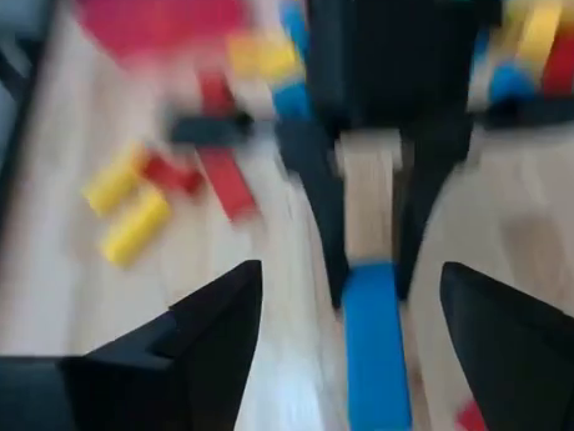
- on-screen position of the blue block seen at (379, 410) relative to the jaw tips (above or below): below
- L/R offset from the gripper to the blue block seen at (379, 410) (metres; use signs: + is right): 0.013
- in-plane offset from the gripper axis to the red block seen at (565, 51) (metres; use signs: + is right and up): [0.232, 0.067]
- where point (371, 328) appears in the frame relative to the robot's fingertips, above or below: below
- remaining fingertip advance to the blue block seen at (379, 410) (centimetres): 2.2
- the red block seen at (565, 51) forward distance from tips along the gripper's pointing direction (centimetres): 32.7
